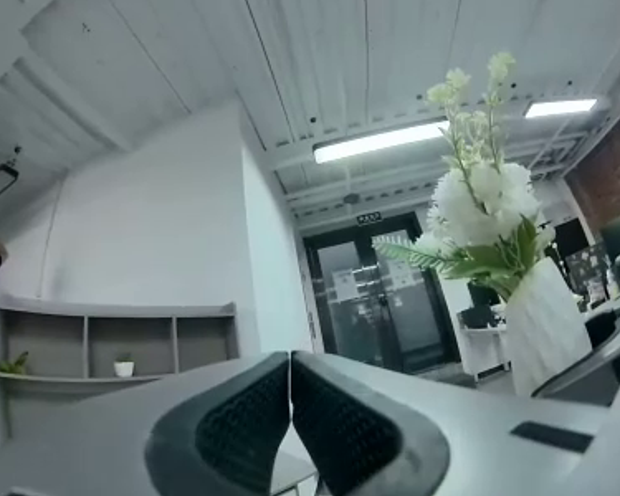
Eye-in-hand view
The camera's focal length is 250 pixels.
### How far is the point at (301, 217) from me, looking through this camera (meters)?
3.71 metres

### Estimate the true distance between the point at (295, 334) and the point at (301, 217). Use meters.
2.20 metres

### how far is the point at (455, 47) from the point at (50, 194) in real life
Use meters.
4.01 metres

### I'd like to know which is nearer the camera: the point at (306, 268) or the point at (455, 47).
the point at (455, 47)

### The point at (295, 334) — depth (meters)?
1.80 metres

### What is the depth value of the point at (351, 343) (meters)?
3.50 metres

